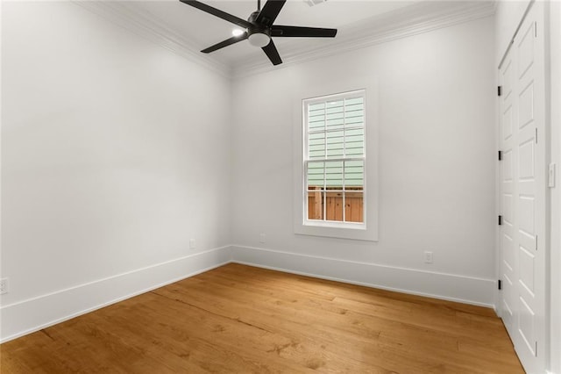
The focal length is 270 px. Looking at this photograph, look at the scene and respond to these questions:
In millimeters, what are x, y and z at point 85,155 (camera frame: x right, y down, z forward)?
(-1907, -304, 2678)

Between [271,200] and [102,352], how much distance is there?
2601 millimetres

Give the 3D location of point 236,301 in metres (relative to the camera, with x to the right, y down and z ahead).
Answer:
(-0.47, 1.21, 2.90)

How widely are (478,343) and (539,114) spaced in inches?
66.8

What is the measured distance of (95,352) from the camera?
2002 mm

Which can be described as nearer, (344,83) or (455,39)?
(455,39)

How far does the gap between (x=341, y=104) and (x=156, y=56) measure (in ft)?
7.86

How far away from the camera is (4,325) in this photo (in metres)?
2.15

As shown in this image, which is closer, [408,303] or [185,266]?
[408,303]

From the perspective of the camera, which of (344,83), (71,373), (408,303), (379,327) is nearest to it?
(71,373)

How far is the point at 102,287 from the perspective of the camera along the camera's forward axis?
2.79 metres

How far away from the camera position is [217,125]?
425 centimetres

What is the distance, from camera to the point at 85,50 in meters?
2.69

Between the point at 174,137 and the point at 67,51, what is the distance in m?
1.35

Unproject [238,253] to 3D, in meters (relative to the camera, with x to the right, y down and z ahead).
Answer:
(-0.67, 1.06, 4.38)

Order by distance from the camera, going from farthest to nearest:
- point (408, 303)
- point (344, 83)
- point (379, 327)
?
point (344, 83), point (408, 303), point (379, 327)

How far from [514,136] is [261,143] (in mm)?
2964

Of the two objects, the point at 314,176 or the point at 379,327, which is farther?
the point at 314,176

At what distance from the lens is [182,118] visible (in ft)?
12.1

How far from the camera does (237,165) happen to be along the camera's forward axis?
4426 millimetres

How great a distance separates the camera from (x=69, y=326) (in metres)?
2.38

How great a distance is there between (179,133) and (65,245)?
5.90 ft

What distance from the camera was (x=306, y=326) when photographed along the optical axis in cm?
237
